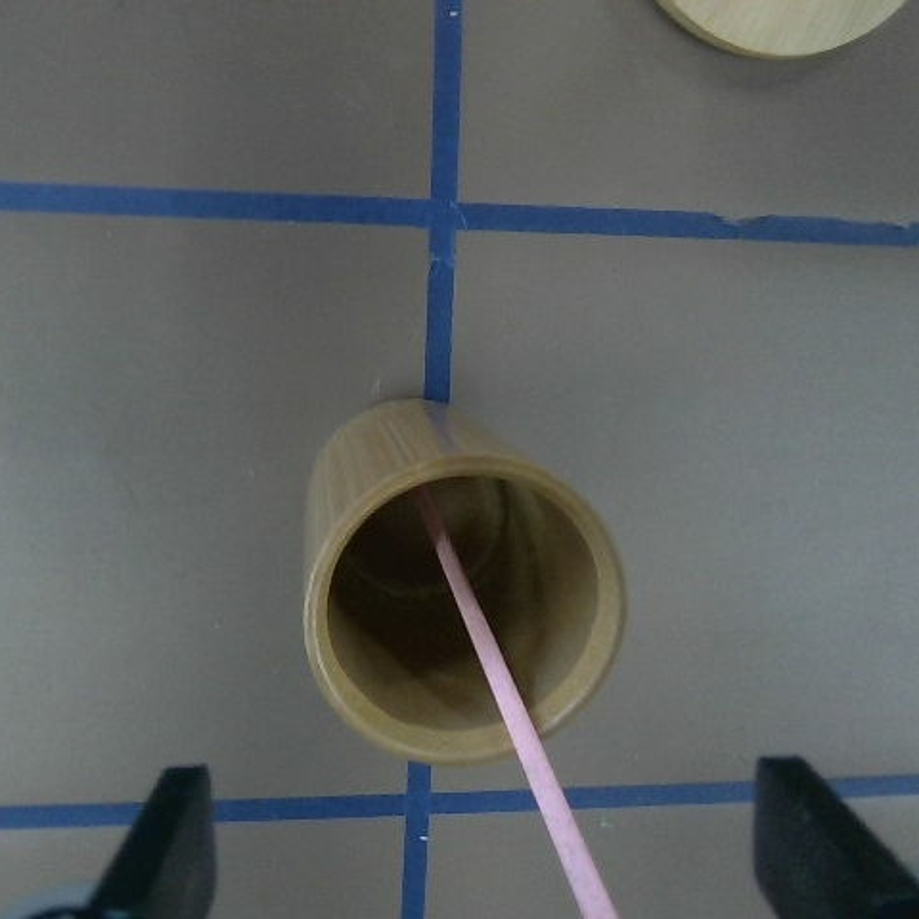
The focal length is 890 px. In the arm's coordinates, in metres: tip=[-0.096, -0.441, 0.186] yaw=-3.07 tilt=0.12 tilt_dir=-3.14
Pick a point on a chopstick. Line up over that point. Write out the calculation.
Chopstick: at (506, 695)
Going straight down, the gripper lands at: (389, 556)
Gap right in the picture ≈ 0.021 m
Gap up in the picture ≈ -0.014 m
Picture right, in the arm's axes = (cos(yaw), sin(yaw)) = (cos(-3.07), sin(-3.07)) = (-0.997, -0.072)
Picture up, in the arm's axes = (-sin(yaw), cos(yaw)) = (0.072, -0.997)
Move = gap right × picture right + gap up × picture up = 0.021 × (-0.997, -0.072) + (-0.014) × (0.072, -0.997) = (-0.022, 0.012) m
New position = tip + move = (-0.096, -0.441) + (-0.022, 0.012) = (-0.118, -0.429) m
Distance to move = √((-0.022)² + 0.012²) = 0.025 m
Lined up before the move (within 0.02 m)? 0.025 ≥ 0.02, so no
